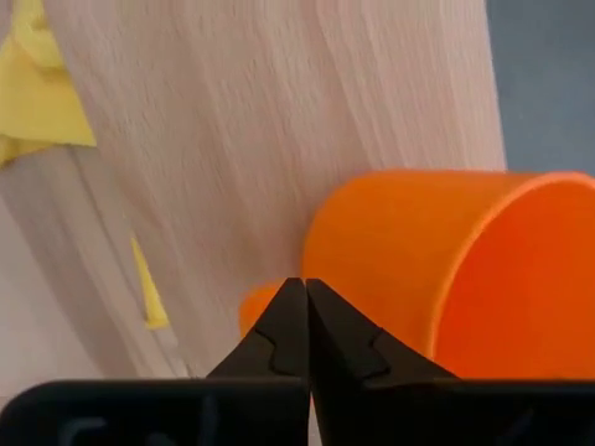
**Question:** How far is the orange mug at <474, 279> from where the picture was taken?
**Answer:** Maybe 17.6 centimeters.

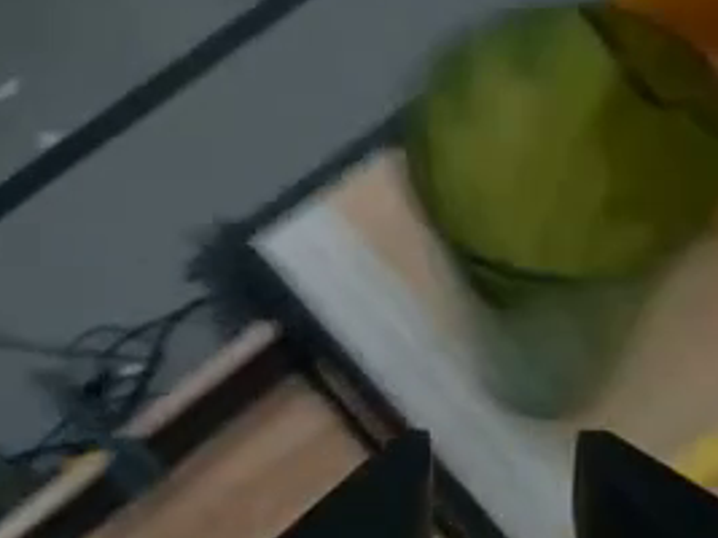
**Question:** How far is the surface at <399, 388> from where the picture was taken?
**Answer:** Maybe 37.5 centimeters.

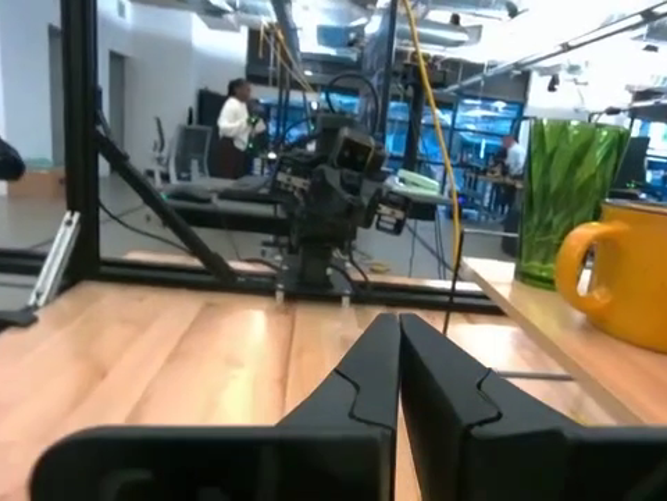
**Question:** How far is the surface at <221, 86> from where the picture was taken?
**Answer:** Maybe 483.5 centimeters.

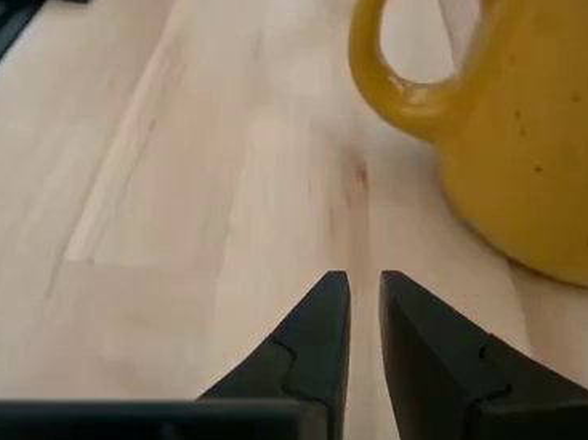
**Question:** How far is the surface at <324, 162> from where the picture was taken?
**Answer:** Maybe 19.0 centimeters.

